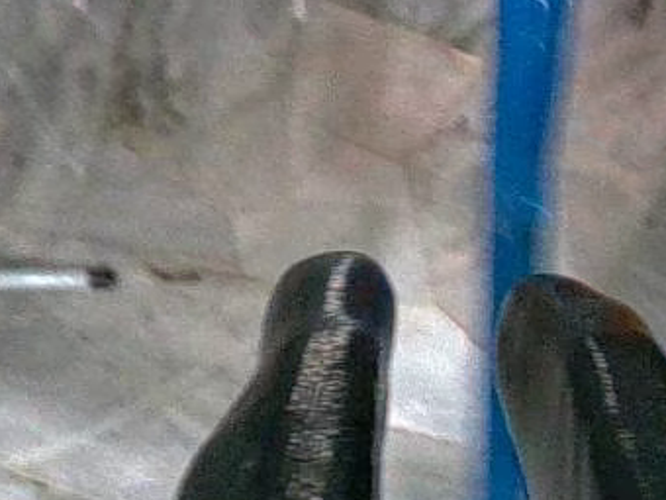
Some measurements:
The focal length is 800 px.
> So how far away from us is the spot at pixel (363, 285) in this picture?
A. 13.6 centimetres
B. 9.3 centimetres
B
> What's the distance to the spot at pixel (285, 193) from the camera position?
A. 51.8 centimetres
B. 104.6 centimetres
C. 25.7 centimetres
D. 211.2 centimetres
B
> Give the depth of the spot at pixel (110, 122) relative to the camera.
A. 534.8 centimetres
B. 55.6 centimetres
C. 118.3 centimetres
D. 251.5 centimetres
C
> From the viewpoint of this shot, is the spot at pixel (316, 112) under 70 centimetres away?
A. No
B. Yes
A
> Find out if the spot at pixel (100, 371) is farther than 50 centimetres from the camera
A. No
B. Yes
B
